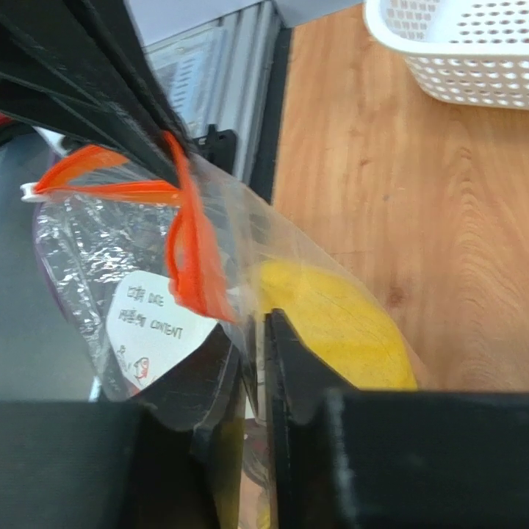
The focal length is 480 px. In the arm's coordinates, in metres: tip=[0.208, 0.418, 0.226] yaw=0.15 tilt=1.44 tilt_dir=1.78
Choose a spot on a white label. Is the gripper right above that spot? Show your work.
White label: at (158, 331)
Spot straight below the gripper: (390, 436)
Offset right in the image ≈ -0.056 m
Offset up in the image ≈ 0.016 m
Image right, in the arm's axes = (cos(yaw), sin(yaw)) = (cos(0.15), sin(0.15)) = (0.989, 0.149)
Image up, in the arm's axes = (-sin(yaw), cos(yaw)) = (-0.149, 0.989)
Move = offset right × image right + offset up × image up = -0.056 × (0.989, 0.149) + 0.016 × (-0.149, 0.989) = (-0.058, 0.007) m
New position = tip + move = (0.208, 0.418) + (-0.058, 0.007) = (0.150, 0.425) m
Distance to move = √((-0.058)² + 0.007²) = 0.058 m
Lined up (within 0.02 m)? 0.058 ≥ 0.02, so no
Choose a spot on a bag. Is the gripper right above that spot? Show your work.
Bag: at (125, 226)
Spot straight below the gripper: (390, 436)
Offset right in the image ≈ -0.070 m
Offset up in the image ≈ 0.064 m
Image right, in the arm's axes = (cos(yaw), sin(yaw)) = (cos(0.15), sin(0.15)) = (0.989, 0.149)
Image up, in the arm's axes = (-sin(yaw), cos(yaw)) = (-0.149, 0.989)
Move = offset right × image right + offset up × image up = -0.070 × (0.989, 0.149) + 0.064 × (-0.149, 0.989) = (-0.079, 0.053) m
New position = tip + move = (0.208, 0.418) + (-0.079, 0.053) = (0.129, 0.471) m
Distance to move = √((-0.079)² + 0.053²) = 0.095 m
Lined up (within 0.02 m)? 0.095 ≥ 0.02, so no
